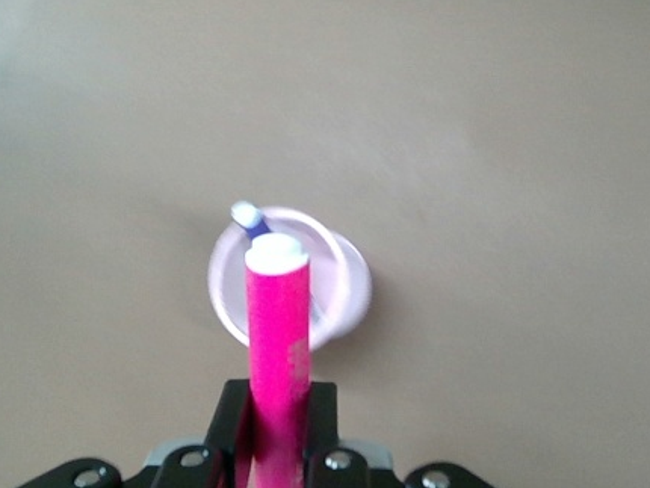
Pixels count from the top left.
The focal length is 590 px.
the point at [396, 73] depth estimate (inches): 18.1
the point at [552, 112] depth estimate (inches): 16.8
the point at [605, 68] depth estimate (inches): 16.5
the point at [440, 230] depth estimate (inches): 17.4
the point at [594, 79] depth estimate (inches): 16.6
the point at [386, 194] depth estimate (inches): 17.9
